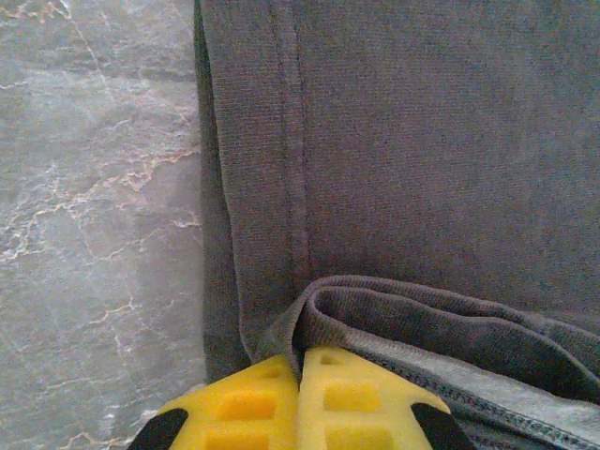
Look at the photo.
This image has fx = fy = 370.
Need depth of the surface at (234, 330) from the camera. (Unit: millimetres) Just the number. 116
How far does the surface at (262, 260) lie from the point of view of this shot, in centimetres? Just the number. 10.4
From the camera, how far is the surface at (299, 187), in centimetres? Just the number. 10.4
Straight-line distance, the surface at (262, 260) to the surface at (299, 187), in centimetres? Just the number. 2.3
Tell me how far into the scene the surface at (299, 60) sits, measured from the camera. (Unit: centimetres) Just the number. 9.8
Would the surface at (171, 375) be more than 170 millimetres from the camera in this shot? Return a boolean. False
